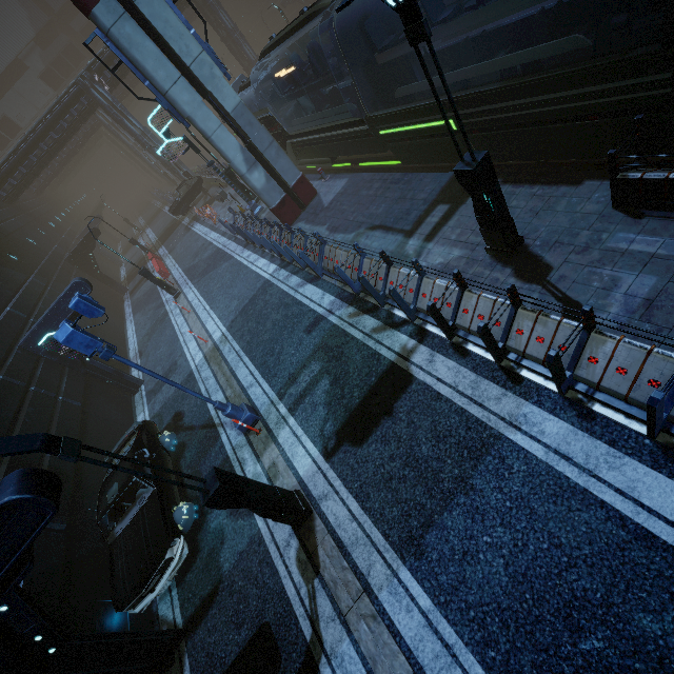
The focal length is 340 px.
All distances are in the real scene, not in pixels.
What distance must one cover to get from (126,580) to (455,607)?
6.93 metres

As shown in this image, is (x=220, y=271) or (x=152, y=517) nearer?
(x=152, y=517)

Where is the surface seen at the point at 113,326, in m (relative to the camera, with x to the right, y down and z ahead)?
(-15.30, -0.68, 23.05)

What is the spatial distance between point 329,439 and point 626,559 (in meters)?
5.43

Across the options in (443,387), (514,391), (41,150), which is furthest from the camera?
(41,150)

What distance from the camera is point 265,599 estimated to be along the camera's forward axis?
6906mm

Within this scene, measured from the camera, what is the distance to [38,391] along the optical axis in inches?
486

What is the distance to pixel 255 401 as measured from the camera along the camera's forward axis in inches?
419

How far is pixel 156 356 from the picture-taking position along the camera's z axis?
17.8m

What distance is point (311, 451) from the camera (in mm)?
8219

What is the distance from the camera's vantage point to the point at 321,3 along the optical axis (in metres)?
10.4

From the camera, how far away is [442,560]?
5.43 m

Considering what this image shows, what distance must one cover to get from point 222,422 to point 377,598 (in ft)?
23.4

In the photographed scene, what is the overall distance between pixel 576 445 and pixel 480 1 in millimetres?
8751

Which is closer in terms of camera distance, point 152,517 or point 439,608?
point 439,608

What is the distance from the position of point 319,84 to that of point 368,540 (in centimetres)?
1418

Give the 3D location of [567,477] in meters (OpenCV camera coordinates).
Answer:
(3.44, 2.10, 5.04)

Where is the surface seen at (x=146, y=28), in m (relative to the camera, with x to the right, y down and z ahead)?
(-6.17, -9.99, 10.93)

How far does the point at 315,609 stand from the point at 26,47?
274ft

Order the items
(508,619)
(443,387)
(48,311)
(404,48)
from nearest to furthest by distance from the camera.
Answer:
1. (508,619)
2. (443,387)
3. (404,48)
4. (48,311)

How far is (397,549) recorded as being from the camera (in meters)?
5.92

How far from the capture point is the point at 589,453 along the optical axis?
5031mm

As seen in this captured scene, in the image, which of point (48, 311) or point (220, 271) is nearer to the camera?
point (48, 311)
